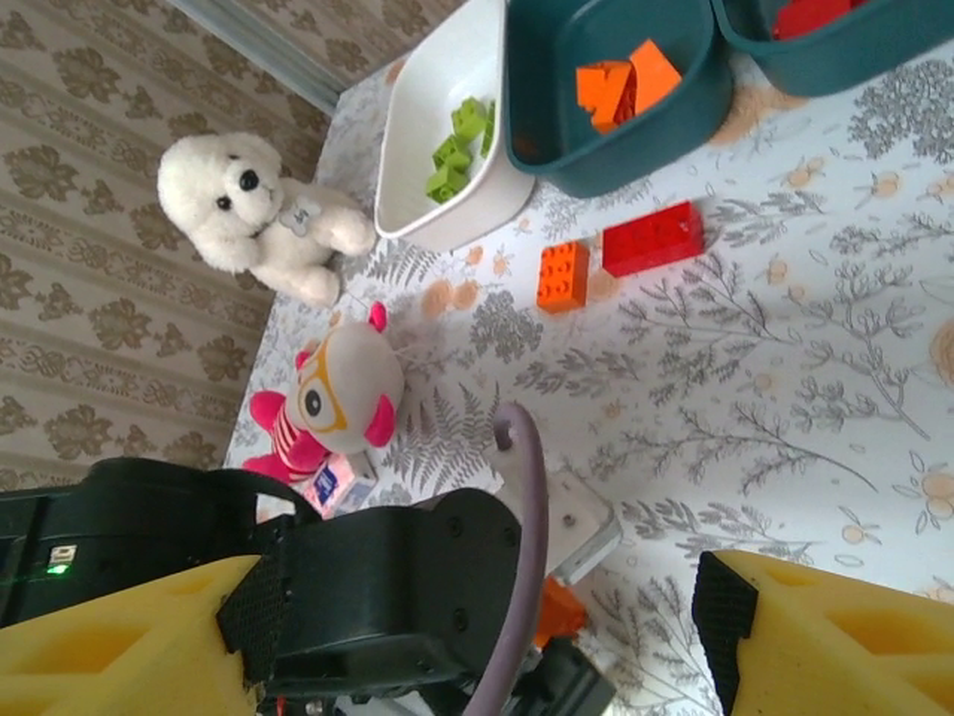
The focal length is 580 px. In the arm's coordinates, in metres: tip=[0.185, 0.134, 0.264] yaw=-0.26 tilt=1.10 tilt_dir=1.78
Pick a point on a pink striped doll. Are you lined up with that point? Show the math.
Pink striped doll: pixel (340, 396)
Where the gripper would land if lowered straight down: (864, 621)
Gap right in the picture ≈ -0.318 m
Gap up in the picture ≈ 0.187 m
Picture right, in the arm's axes = (cos(yaw), sin(yaw)) = (cos(-0.26), sin(-0.26)) = (0.966, -0.257)
Picture up, in the arm's axes = (-sin(yaw), cos(yaw)) = (0.257, 0.966)
Move = gap right * picture right + gap up * picture up = -0.318 * (0.966, -0.257) + 0.187 * (0.257, 0.966) = (-0.259, 0.262) m
Goal = tip + move = (0.185, 0.134) + (-0.259, 0.262) = (-0.074, 0.396) m
Length of the move = sqrt((-0.259)^2 + 0.262^2) = 0.368 m
Lined up (within 0.02 m)? 0.368 >= 0.02, so no
